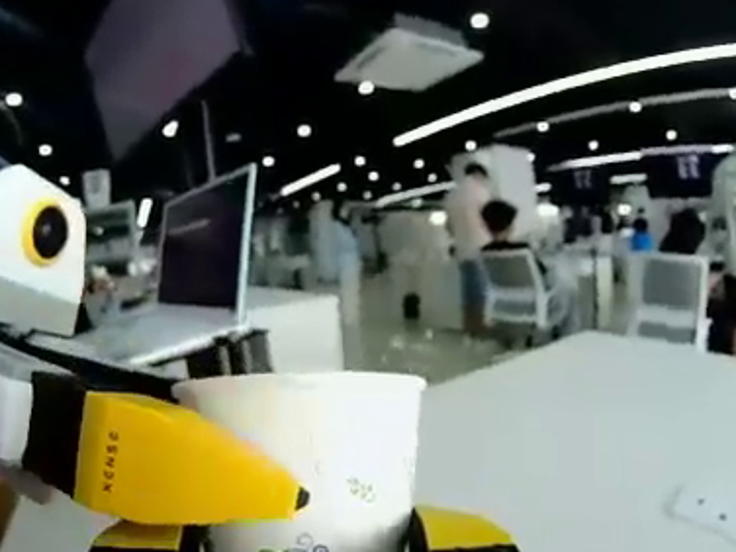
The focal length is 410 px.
- Is it pixel column 427, row 531 or pixel column 24, row 241 that's closer to the camera?
- pixel column 427, row 531
- Compute the depth of pixel column 408, row 361 in camera coordinates. (Unit: millimeters)
- 3638 millimetres
- Of the two, pixel column 77, row 521 and pixel column 206, row 192, which is closest to the camera?
- pixel column 77, row 521
